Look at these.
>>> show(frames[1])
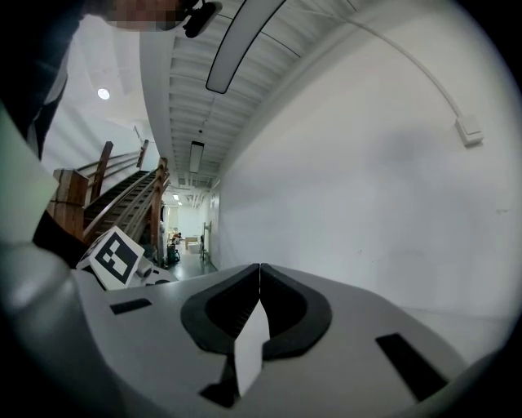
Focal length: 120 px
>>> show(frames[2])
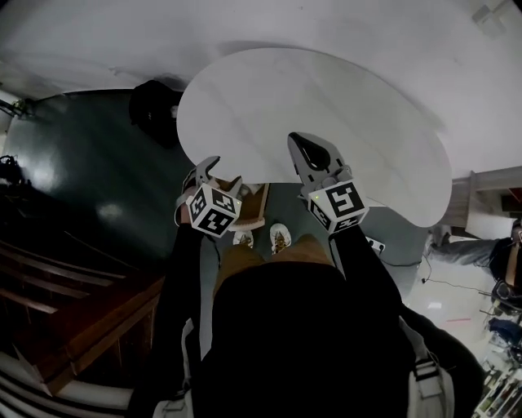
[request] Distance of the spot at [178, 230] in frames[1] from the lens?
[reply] 3.66 m
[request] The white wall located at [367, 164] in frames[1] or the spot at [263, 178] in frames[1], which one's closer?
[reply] the white wall located at [367, 164] in frames[1]
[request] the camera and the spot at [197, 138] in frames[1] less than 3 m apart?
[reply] yep
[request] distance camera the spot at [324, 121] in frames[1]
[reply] 0.50 m
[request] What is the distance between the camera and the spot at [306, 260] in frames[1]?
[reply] 0.59 m
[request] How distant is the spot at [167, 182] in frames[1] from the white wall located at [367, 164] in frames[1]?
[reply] 3.95 m
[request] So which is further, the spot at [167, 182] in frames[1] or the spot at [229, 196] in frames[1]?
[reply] the spot at [167, 182] in frames[1]
